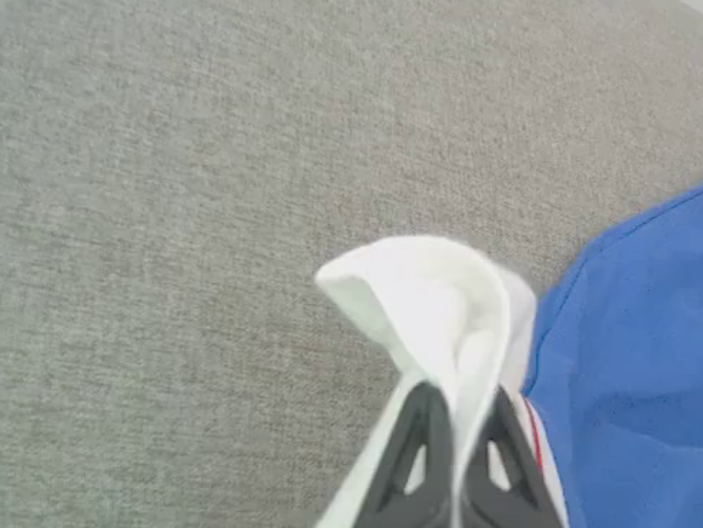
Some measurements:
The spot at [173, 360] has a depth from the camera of 166 mm.
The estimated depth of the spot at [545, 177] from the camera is 240 mm.
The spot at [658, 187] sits 265 mm from the camera.
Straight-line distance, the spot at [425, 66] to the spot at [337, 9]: 34 mm.
